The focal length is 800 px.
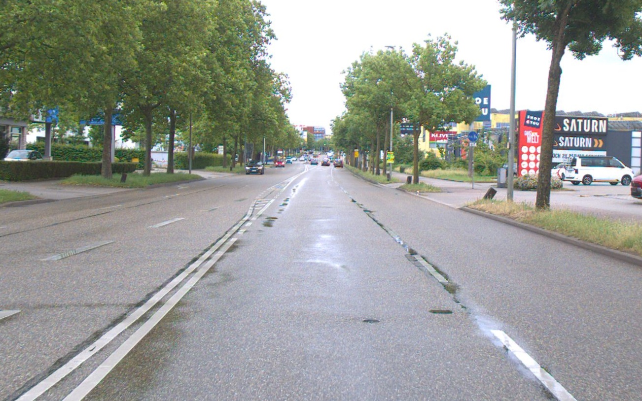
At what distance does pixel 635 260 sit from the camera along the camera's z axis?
486 inches

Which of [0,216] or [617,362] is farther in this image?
[0,216]

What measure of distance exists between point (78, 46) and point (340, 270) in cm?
1984

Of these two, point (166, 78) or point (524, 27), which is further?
point (166, 78)

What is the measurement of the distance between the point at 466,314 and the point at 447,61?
37002 millimetres

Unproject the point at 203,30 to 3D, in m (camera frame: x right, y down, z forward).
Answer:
(-6.27, -8.64, 42.20)

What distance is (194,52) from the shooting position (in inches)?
1665

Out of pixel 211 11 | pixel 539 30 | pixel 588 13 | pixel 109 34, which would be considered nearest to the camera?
pixel 588 13

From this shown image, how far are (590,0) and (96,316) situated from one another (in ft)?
48.6

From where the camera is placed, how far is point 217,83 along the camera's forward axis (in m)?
50.2

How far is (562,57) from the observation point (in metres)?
20.5

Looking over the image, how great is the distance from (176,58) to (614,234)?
30.2 m

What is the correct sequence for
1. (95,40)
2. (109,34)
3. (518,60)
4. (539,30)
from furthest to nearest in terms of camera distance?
(109,34)
(95,40)
(518,60)
(539,30)

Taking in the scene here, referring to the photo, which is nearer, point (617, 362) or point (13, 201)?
point (617, 362)

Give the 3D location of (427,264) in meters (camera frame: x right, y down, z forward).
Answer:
(1.59, 0.91, 11.88)

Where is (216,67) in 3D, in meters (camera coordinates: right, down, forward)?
(-6.38, -7.78, 48.67)

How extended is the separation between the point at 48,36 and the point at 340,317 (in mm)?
26177

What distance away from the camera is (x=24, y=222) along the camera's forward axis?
63.5 ft

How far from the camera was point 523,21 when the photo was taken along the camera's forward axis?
68.4 feet

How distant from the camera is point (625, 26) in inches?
766

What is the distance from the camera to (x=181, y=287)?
975cm

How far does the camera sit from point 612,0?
719 inches

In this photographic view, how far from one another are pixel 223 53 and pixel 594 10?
3429cm
